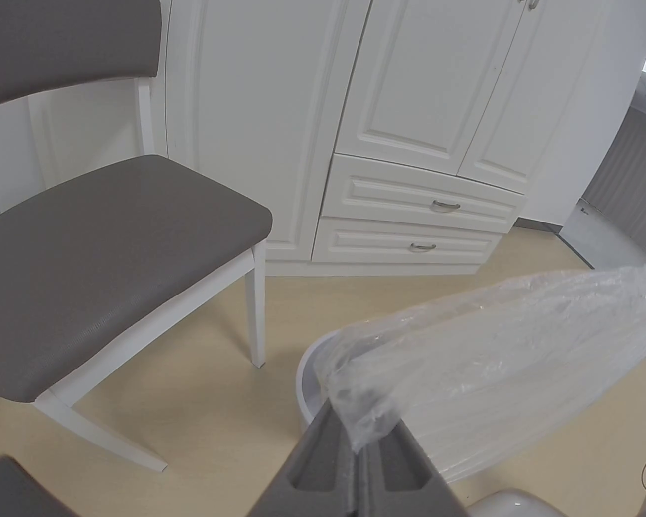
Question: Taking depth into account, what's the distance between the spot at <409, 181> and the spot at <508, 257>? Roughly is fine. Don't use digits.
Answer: One hundred seven centimetres

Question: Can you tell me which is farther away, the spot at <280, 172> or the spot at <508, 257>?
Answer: The spot at <508, 257>

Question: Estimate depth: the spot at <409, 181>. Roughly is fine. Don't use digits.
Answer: Sixty-nine centimetres

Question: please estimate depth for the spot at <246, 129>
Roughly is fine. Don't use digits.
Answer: Fifty-five centimetres

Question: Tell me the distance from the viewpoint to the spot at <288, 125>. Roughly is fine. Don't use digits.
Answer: Fifty-six centimetres

